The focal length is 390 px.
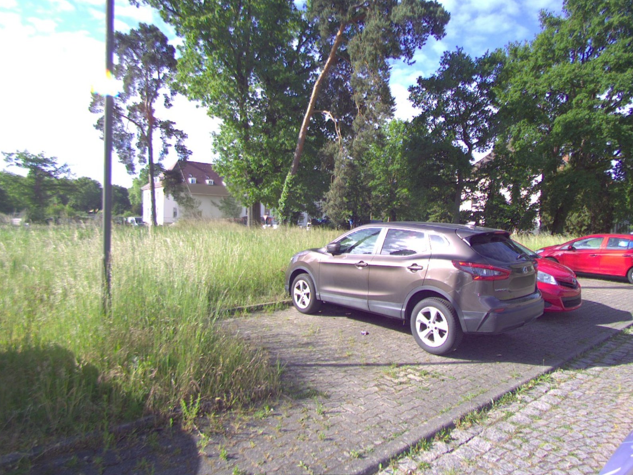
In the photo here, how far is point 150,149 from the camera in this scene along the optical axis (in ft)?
139

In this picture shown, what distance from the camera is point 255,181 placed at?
33261mm

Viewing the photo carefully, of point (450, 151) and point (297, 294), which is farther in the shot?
point (450, 151)

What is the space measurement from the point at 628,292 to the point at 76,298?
11723 millimetres

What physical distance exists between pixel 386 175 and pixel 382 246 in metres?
58.7

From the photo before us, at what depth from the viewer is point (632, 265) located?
1147cm

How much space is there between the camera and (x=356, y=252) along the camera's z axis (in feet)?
19.4

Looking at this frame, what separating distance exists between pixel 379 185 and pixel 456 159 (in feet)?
95.4

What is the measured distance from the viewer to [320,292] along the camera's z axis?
6498mm

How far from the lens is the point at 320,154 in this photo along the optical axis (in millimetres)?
28710

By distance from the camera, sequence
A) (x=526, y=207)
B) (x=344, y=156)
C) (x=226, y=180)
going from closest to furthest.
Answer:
1. (x=344, y=156)
2. (x=226, y=180)
3. (x=526, y=207)

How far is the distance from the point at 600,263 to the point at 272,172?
2601 cm

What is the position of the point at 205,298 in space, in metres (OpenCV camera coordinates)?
(-1.91, 1.01, 6.90)

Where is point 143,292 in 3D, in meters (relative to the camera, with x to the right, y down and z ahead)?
(-1.91, 0.58, 4.43)

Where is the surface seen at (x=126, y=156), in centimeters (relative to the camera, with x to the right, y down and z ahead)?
(-2037, -844, 4307)

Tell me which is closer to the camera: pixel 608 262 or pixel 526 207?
pixel 608 262

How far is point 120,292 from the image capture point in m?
4.37

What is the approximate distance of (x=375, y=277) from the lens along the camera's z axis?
549 cm

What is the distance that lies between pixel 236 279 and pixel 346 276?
8.60ft

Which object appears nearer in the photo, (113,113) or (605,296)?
(113,113)

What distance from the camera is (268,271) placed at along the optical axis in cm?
836

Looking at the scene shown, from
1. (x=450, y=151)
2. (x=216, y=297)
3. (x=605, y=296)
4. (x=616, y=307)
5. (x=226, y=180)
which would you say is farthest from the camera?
(x=226, y=180)

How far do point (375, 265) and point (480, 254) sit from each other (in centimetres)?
150
